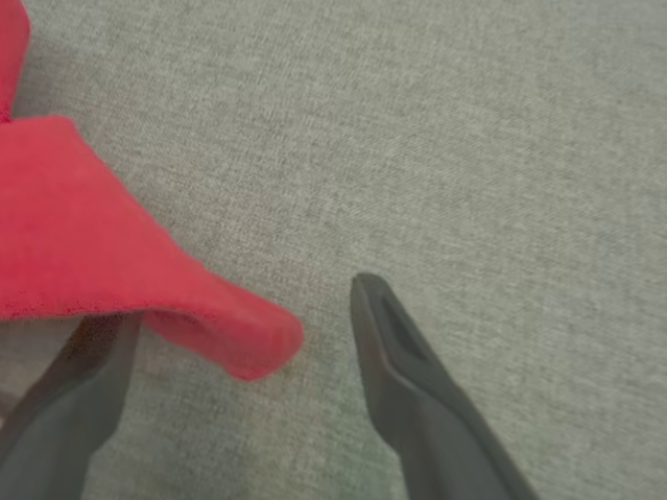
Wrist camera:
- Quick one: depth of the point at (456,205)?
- 5.6 inches
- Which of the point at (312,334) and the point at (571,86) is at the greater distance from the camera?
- The point at (571,86)
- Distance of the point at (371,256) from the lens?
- 5.2 inches
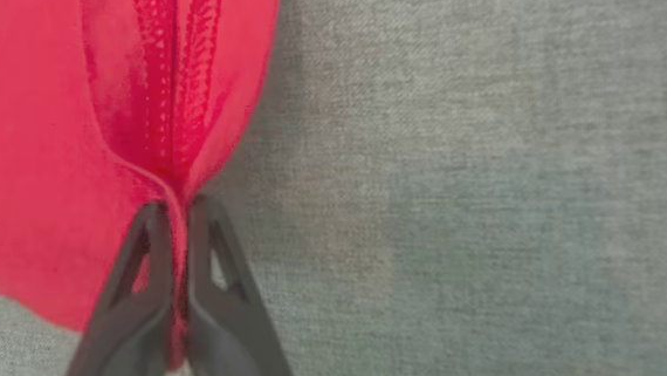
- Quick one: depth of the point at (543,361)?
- 4.8 inches
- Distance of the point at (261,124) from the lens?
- 5.1 inches
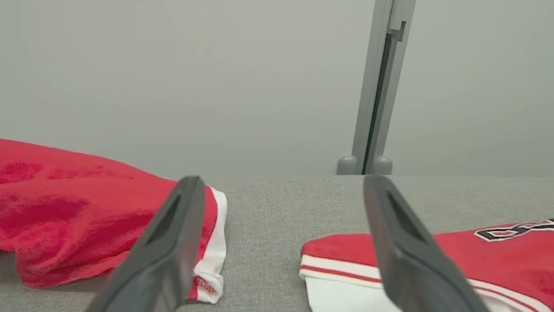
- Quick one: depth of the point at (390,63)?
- 28.7 inches
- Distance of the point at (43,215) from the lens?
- 10.7 inches
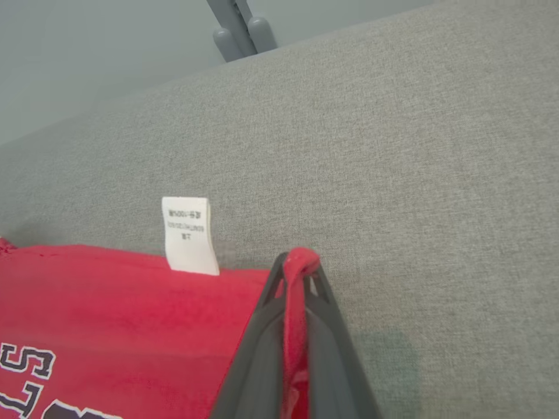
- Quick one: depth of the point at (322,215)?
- 7.1 inches
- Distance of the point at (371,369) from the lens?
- 5.3 inches
